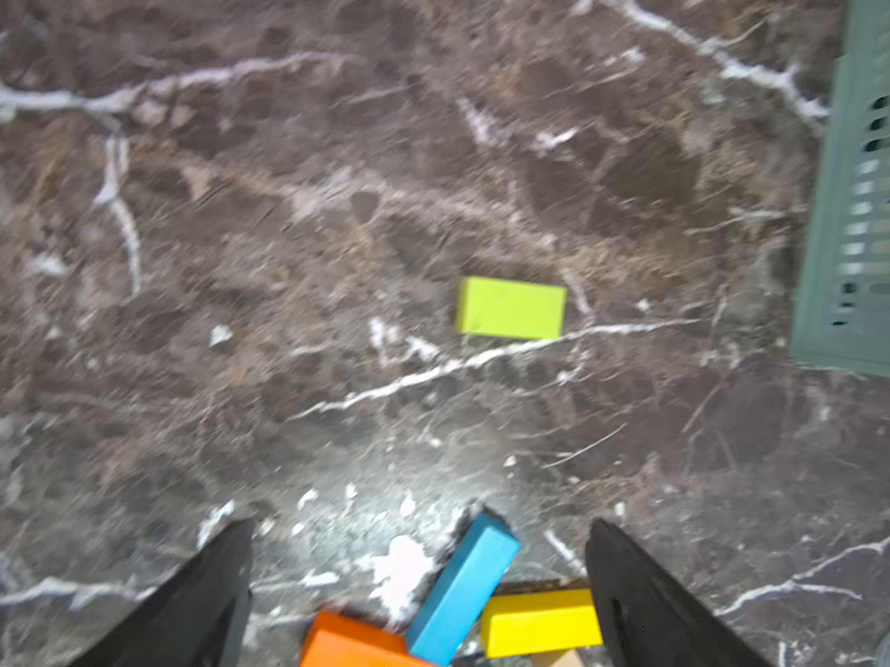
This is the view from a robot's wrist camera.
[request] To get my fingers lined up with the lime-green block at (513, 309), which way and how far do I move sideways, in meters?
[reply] right 0.053m
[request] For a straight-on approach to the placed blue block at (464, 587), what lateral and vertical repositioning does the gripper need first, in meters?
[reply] right 0.028m / down 0.154m
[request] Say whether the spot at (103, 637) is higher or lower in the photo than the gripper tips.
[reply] lower
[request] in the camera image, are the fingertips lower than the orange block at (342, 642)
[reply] no
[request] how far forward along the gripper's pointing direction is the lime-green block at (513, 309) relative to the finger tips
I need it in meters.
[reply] 0.138m
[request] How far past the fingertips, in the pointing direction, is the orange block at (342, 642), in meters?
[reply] 0.061m
